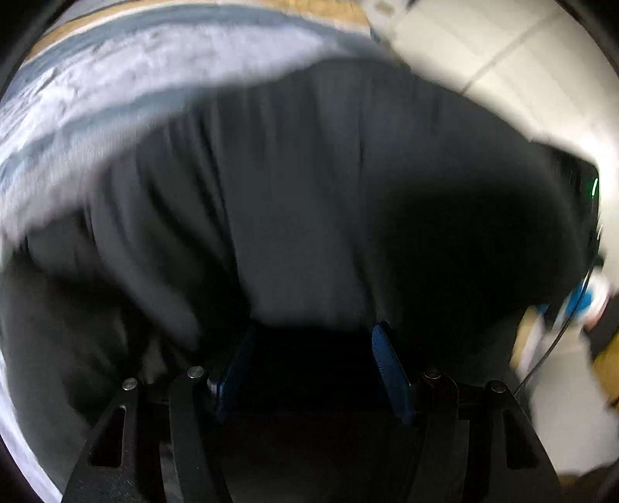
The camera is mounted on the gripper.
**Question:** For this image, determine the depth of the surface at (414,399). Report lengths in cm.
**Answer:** Approximately 6.9cm.

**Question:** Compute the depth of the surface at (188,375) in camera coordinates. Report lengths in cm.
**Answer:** Approximately 7.4cm.

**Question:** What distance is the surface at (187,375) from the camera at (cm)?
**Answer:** Approximately 7.4cm.

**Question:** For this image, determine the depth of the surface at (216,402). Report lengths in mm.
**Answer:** Approximately 73mm.

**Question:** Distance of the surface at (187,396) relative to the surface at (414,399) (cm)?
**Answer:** Approximately 8.0cm.

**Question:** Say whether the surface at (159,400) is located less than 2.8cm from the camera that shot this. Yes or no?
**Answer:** No.

